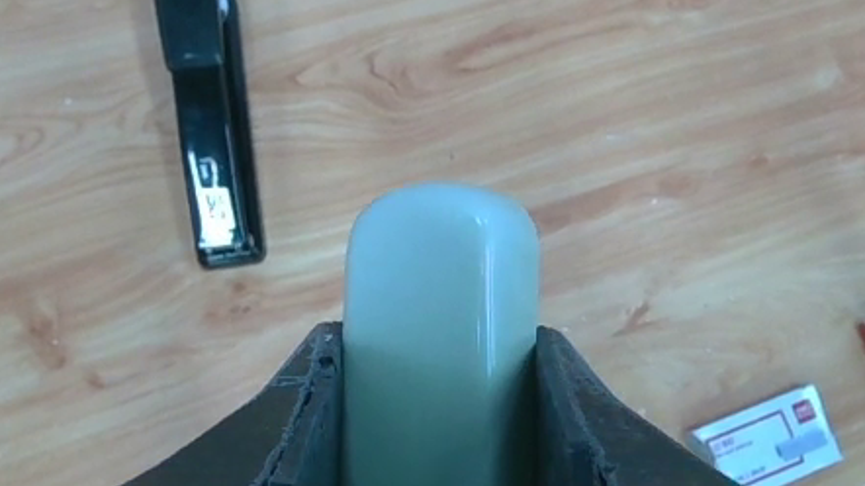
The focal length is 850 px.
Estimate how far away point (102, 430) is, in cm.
38.6
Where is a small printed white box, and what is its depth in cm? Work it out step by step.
Position in the image: (772, 441)
Endpoints: (751, 408), (782, 485)
Span in pixels = √((782 - 751)² + (485 - 408)²) = 83 px
True span ≈ 3.8 cm
Depth = focal length · true span / span in pixels = 850 · 3.8 / 83 = 38.9 cm
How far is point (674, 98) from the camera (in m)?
0.451
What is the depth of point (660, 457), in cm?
9.0
